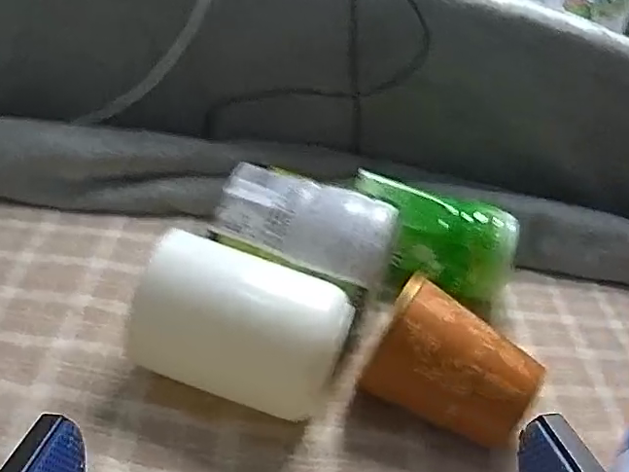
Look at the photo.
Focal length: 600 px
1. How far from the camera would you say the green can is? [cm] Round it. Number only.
38
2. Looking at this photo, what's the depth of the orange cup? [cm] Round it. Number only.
28
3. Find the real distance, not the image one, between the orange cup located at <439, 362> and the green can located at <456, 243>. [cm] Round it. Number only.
12
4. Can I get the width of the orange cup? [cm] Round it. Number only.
6
